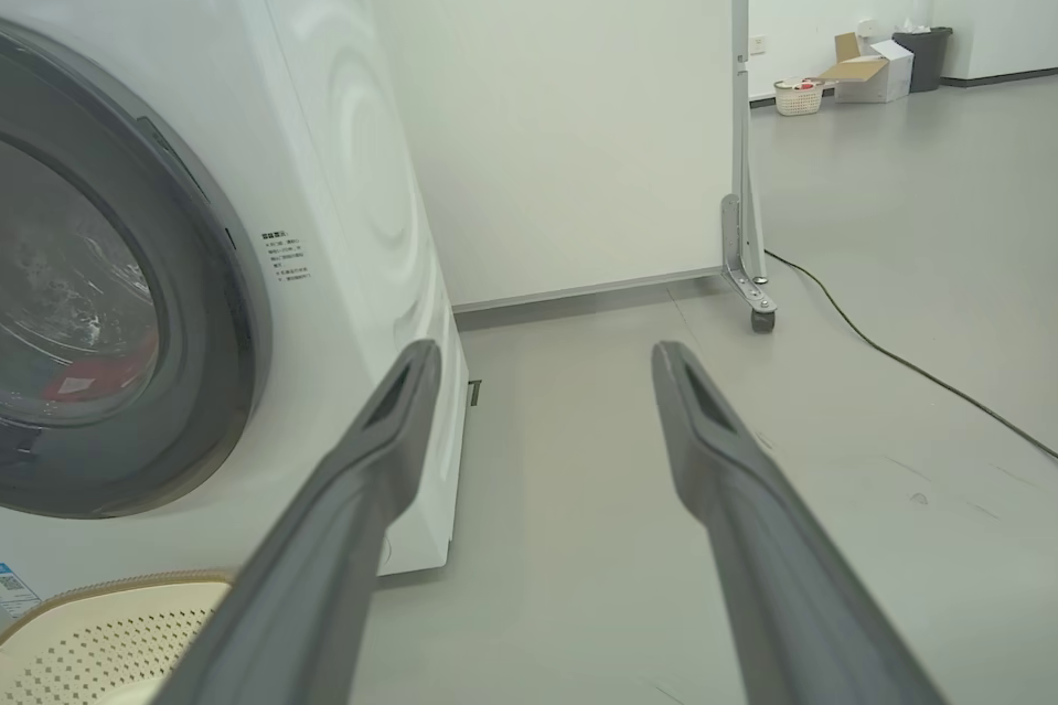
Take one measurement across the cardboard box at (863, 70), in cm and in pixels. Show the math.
Physical size ≈ 35.3 cm
Opposite edges: (834, 66), (910, 77)
Apparent size = √((910 − 834)² + (77 − 66)²) = 77 px
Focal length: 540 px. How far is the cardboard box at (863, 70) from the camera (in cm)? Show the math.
Distance = focal length × physical size / apparent size = 540 × 35.3 / 77 = 247.6 cm
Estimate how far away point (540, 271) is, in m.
1.056
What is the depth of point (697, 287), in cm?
116.9
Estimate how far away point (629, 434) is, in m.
0.805
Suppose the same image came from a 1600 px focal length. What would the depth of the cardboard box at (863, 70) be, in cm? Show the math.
Distance = focal length × physical size / apparent size = 1600 × 35.3 / 77 = 733.5 cm
